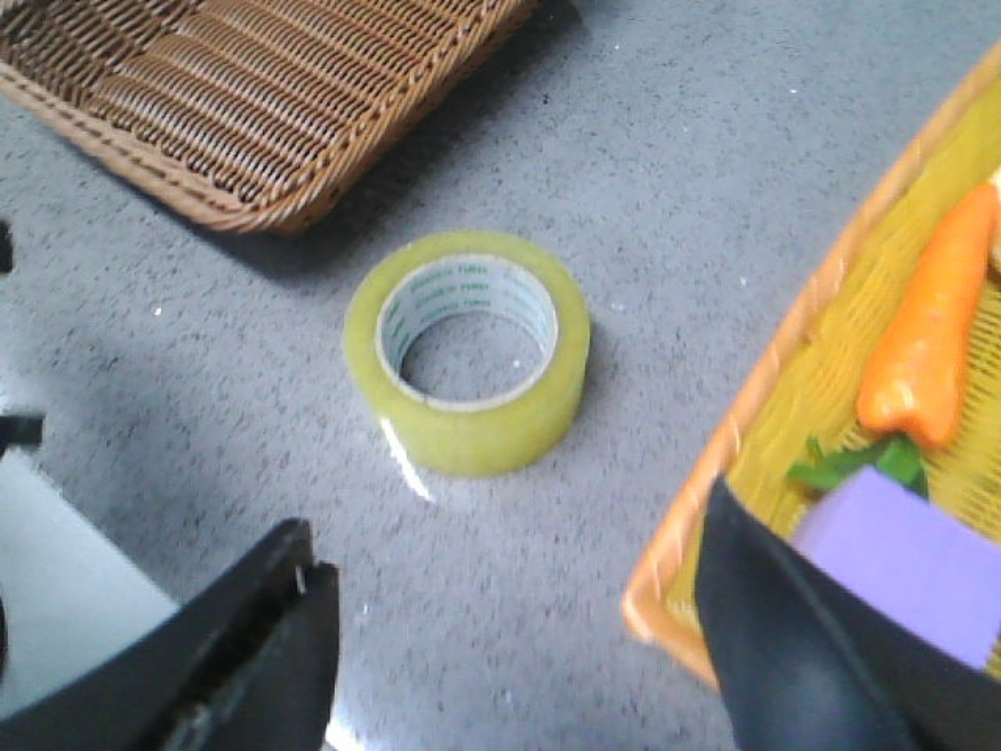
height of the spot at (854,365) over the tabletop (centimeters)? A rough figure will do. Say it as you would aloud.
three centimetres

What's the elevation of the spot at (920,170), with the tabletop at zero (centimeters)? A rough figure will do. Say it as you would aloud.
six centimetres

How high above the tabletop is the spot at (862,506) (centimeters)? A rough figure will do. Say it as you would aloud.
seven centimetres

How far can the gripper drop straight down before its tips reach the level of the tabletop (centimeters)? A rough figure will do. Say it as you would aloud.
twenty-two centimetres

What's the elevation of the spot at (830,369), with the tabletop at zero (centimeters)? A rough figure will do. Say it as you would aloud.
four centimetres

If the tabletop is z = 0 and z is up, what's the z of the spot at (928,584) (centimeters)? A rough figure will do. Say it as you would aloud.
seven centimetres

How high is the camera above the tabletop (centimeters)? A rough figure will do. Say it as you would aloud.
thirty-four centimetres

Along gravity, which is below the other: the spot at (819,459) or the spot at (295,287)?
the spot at (295,287)

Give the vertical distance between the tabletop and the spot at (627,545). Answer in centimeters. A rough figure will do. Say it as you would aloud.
zero centimetres

